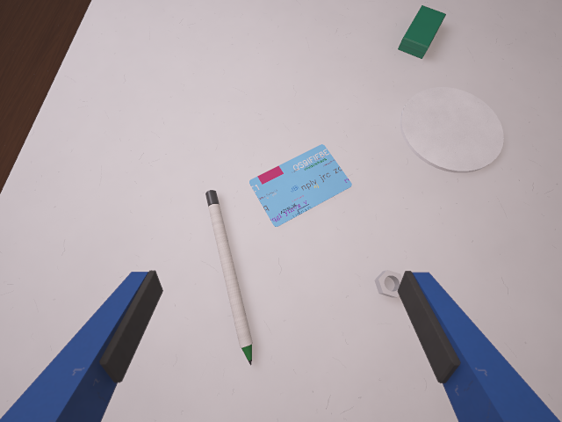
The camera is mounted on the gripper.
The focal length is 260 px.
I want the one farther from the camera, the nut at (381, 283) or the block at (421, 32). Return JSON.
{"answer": "block"}
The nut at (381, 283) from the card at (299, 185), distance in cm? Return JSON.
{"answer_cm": 11.2}
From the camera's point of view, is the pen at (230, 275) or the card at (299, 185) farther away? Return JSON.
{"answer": "card"}
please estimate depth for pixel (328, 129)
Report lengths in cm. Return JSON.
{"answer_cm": 27.5}
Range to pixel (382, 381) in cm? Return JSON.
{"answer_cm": 20.1}
